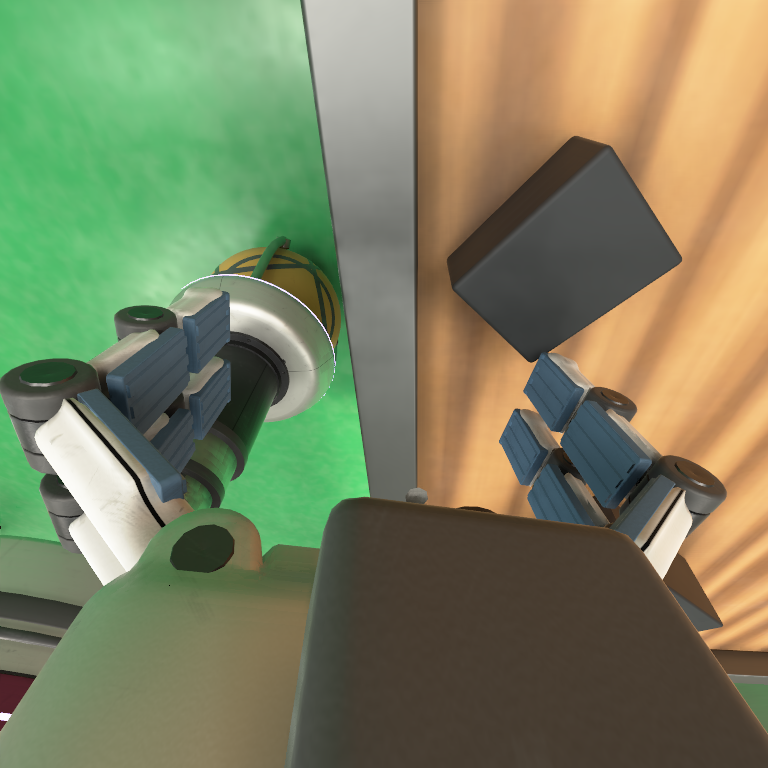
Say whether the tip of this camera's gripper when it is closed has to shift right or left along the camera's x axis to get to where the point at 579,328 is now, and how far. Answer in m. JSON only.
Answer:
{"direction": "right", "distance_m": 0.076}

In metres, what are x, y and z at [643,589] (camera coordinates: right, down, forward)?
(0.022, 0.017, 0.031)

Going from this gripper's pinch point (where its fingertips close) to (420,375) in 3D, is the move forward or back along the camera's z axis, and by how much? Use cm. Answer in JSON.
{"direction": "forward", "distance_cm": 4.6}

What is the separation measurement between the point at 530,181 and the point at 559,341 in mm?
60

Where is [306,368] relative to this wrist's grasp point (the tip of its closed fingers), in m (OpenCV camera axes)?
(-0.156, -0.028, 0.585)

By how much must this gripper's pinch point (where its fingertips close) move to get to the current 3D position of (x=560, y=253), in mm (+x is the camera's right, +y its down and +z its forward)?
(60, -40, -28)

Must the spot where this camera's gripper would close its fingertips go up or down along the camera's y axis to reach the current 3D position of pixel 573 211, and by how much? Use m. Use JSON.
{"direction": "up", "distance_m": 0.050}

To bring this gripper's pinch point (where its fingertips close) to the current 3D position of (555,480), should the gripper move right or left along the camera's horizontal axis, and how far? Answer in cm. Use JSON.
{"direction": "right", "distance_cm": 6.0}

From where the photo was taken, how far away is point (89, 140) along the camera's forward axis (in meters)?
0.848

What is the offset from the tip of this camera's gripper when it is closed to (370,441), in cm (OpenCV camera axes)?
(-0.6, 3.4, 4.4)

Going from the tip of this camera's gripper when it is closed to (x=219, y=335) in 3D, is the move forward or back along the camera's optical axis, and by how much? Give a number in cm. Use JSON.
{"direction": "back", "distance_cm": 2.1}

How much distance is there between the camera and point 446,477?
250mm

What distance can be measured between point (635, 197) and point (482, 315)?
57 mm

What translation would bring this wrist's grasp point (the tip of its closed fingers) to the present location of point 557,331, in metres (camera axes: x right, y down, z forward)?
(0.068, -0.017, -0.010)

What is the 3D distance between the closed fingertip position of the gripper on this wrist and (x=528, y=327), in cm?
6.0

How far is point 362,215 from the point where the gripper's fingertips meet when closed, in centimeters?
6.0

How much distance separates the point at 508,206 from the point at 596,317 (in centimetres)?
5.3

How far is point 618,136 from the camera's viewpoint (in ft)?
0.410

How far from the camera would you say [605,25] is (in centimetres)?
10.8

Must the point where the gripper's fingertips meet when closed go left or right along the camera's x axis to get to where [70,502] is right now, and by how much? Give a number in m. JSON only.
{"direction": "left", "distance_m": 0.069}
